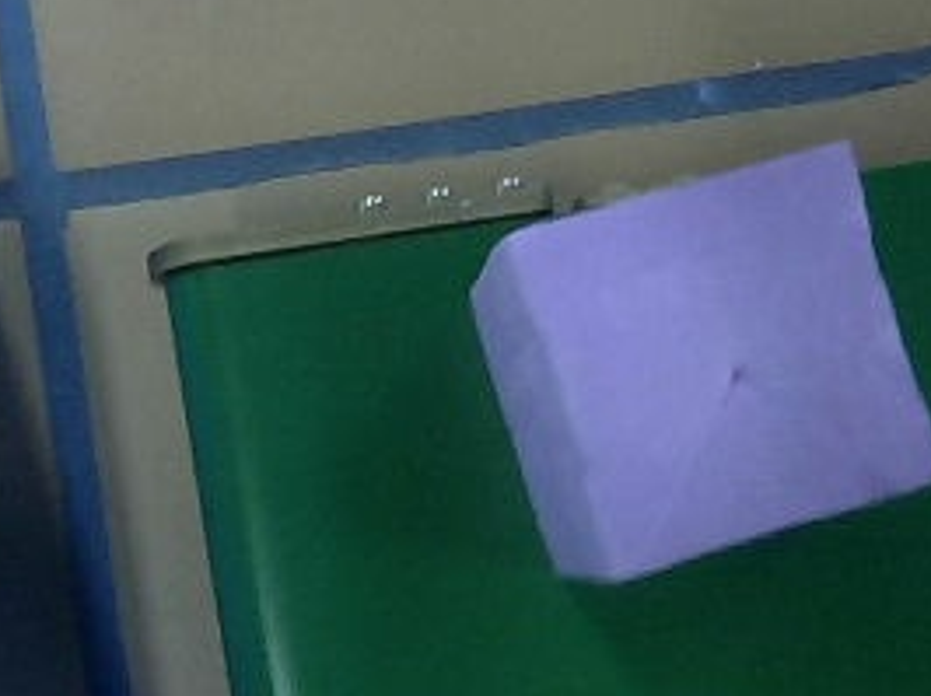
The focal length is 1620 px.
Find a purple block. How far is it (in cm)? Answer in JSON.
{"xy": [698, 365], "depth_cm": 28.0}
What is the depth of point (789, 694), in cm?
31.3
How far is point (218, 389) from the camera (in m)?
0.316
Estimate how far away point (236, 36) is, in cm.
39.7
